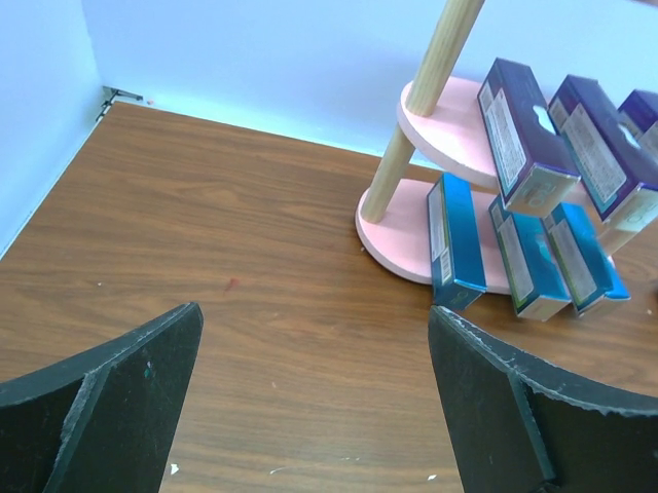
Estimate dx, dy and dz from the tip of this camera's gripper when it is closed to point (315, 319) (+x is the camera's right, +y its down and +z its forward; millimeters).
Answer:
(-15, 54, 303)

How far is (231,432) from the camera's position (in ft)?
1.178

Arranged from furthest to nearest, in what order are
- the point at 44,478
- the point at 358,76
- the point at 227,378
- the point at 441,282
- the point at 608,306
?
the point at 358,76
the point at 608,306
the point at 441,282
the point at 227,378
the point at 44,478

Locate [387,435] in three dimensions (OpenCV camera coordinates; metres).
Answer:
(0.050, 0.182, 0.390)

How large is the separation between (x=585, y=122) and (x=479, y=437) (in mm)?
405

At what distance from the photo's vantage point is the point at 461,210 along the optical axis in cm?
51.0

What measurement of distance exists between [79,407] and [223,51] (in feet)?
1.999

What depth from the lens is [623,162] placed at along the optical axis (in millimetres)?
341

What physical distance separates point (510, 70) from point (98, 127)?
534 mm

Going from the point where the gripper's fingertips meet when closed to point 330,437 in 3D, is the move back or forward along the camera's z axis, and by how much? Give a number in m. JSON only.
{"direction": "forward", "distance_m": 0.228}

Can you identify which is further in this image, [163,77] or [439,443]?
[163,77]

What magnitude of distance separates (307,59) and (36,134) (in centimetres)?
37.0

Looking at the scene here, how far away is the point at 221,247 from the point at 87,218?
15.6cm

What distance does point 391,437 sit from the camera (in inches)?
15.35

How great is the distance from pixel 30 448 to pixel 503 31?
2.124 feet

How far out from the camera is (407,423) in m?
0.402

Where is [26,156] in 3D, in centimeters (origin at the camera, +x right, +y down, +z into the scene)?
(-37.3, -11.3, 47.8)

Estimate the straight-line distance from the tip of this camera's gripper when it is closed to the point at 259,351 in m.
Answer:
0.285

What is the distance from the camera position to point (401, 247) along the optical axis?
1.680 feet

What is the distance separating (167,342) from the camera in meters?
0.118

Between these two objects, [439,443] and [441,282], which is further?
[441,282]

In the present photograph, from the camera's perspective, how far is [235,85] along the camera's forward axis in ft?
2.037

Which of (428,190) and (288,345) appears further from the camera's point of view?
(428,190)

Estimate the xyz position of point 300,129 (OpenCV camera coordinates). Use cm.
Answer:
(-5.8, -20.1, 67.1)

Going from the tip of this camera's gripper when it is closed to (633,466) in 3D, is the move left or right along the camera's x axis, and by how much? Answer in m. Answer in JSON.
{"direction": "right", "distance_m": 0.048}

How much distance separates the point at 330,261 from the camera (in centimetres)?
50.7

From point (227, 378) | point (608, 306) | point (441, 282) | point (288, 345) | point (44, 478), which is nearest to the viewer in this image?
point (44, 478)
